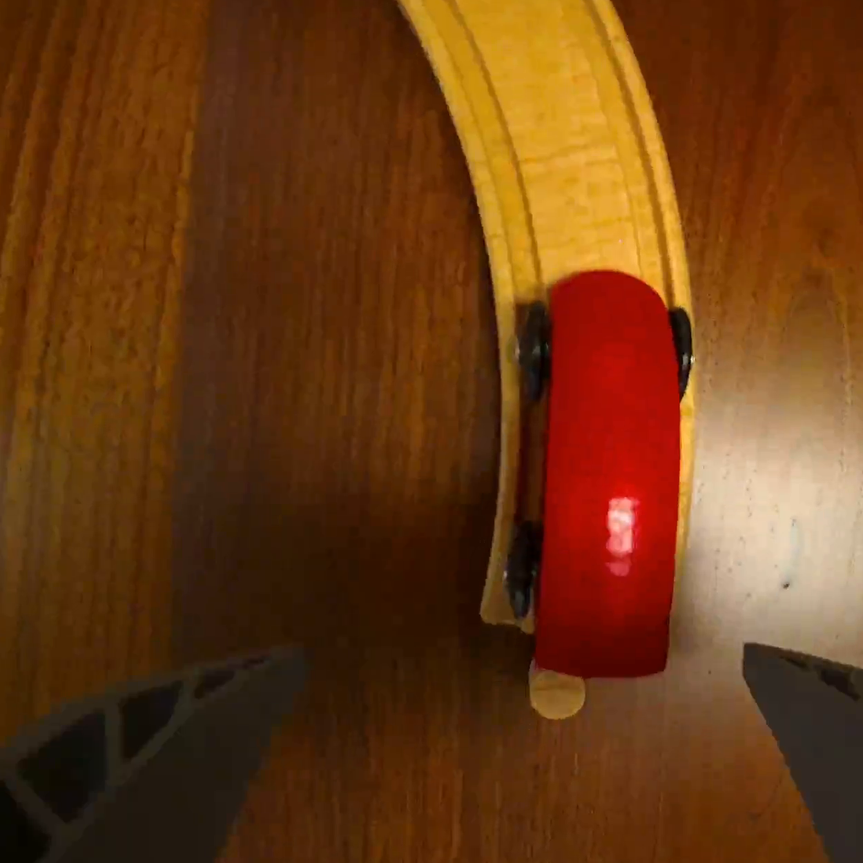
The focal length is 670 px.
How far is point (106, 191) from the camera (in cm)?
14.3
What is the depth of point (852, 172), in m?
0.145
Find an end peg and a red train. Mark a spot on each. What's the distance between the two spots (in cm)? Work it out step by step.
End peg: pixel (556, 695), depth ≈ 14.7 cm
Red train: pixel (607, 469), depth ≈ 11.5 cm
Offset across the image ≈ 5.0 cm
Depth offset = 14.7 - 11.5 = 3.2 cm
Total distance = sqrt(offset across the image^2 + depth offset^2) = sqrt(5.0^2 + 3.2^2) = 5.9 cm
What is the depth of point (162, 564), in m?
0.149
